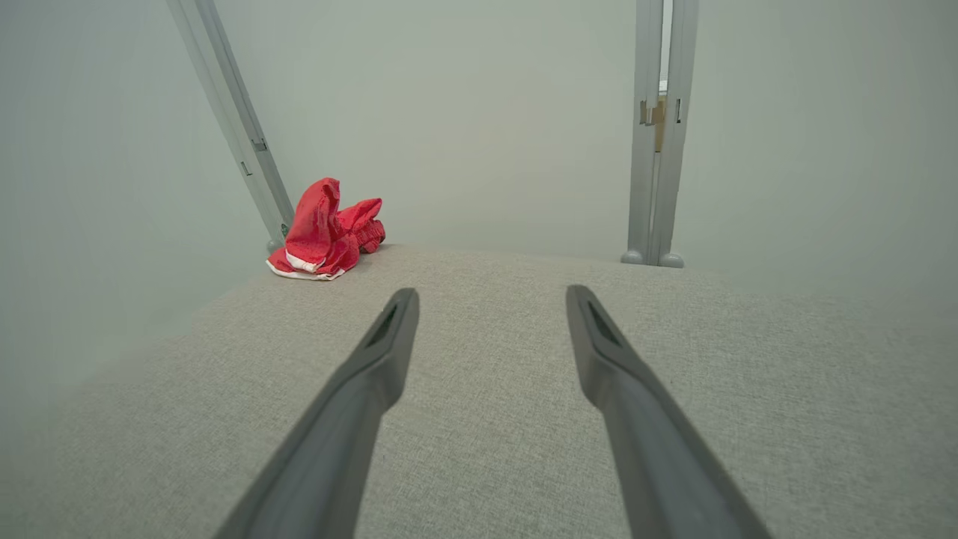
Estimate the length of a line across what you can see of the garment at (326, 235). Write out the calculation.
Real span ≈ 9.8 cm
Opposite edges: (294, 216), (360, 255)
Span in pixels = √((360 - 294)² + (255 - 216)²) = 77 px
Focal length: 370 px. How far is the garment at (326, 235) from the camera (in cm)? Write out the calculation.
Depth = focal length × real span / span in pixels = 370 × 9.8 / 77 = 47.1 cm
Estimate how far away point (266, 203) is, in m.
1.020
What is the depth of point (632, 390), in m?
0.074
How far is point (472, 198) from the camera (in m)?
0.803
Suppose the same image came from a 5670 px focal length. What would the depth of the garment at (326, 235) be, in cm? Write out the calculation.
Depth = focal length × real span / span in pixels = 5670 × 9.8 / 77 = 721.6 cm
